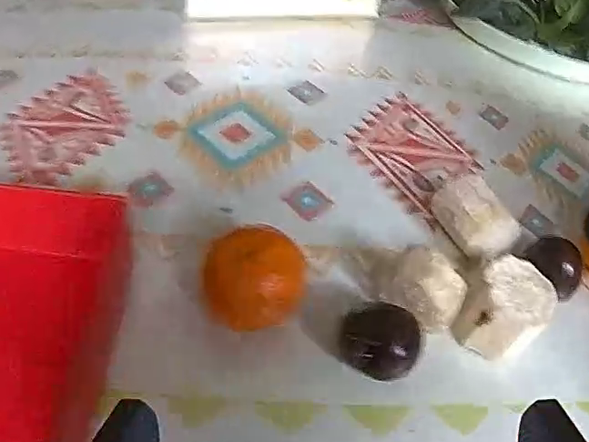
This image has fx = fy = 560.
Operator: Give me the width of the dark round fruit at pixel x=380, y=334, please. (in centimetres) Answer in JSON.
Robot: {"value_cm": 2.7}
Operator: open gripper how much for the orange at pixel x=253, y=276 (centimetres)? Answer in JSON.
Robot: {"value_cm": 3.4}
